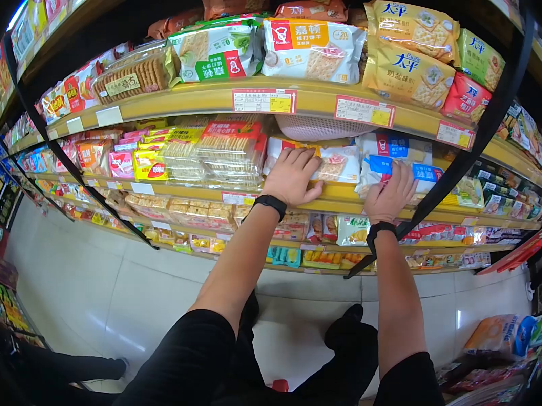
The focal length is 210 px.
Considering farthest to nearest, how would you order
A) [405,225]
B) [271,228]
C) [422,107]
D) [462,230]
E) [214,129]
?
[462,230]
[405,225]
[214,129]
[271,228]
[422,107]

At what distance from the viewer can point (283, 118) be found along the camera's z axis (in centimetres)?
45.5

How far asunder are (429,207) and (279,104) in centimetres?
43.4

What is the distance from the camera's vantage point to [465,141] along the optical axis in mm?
237

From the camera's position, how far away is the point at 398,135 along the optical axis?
461 mm

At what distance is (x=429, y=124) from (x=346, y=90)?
154 mm

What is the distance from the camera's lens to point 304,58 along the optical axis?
9.37 inches

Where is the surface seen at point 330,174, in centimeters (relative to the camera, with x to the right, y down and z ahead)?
(13.3, -6.4, 45.2)

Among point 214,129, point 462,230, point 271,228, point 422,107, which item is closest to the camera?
point 422,107

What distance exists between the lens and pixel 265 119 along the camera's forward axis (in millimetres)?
485

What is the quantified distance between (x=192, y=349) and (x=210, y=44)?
1.319 ft

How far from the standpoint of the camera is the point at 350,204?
1.566 feet

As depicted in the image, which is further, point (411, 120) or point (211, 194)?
point (211, 194)

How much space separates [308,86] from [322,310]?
105.8cm

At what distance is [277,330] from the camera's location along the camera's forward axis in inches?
35.85

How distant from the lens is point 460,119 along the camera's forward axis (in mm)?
218

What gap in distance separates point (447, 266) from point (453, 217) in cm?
69.0

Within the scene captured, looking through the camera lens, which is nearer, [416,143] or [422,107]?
[422,107]

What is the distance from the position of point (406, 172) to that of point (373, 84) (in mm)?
233

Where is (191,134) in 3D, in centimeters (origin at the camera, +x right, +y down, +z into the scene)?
(-19.5, -16.8, 46.6)

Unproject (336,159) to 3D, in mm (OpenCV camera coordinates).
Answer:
(152, -100, 458)

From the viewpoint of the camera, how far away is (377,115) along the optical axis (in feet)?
0.858

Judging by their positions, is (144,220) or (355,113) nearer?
(355,113)
